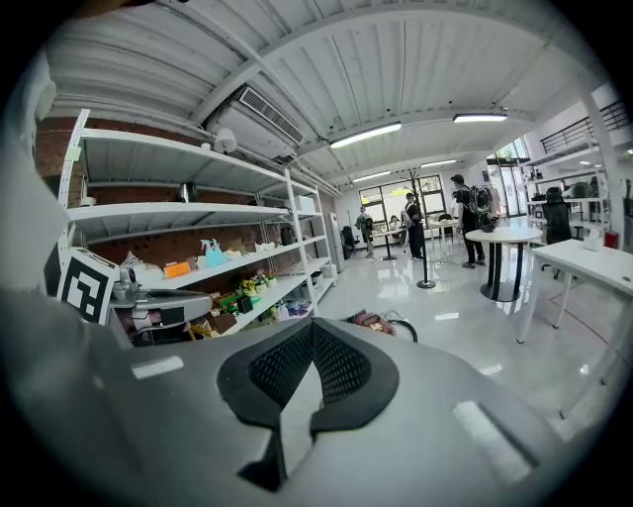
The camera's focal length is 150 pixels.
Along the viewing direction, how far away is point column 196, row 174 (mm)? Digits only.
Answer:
1056
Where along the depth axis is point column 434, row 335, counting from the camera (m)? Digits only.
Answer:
1.028
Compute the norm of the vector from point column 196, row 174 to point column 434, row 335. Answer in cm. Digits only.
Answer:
259.2
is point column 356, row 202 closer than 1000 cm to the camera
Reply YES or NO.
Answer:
YES
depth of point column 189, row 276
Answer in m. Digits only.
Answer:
0.690
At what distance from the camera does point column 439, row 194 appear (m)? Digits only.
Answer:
4.526
